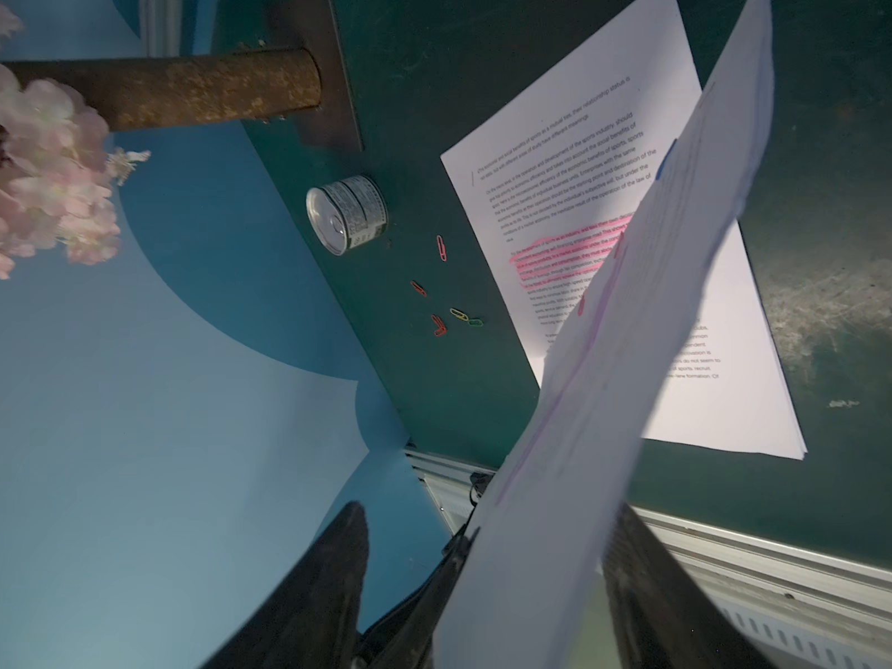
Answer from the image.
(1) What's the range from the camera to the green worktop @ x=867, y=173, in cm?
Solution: It's roughly 18.6 centimeters from the lens.
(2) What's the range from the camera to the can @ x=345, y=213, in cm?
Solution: It's roughly 41.9 centimeters from the lens.
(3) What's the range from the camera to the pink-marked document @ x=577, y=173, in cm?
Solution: It's roughly 28.2 centimeters from the lens.
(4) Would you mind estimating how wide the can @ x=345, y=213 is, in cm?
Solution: Somewhere near 9.4 centimeters.
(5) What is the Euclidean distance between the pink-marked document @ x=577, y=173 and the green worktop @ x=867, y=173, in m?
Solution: Straight line: 0.156 meters.
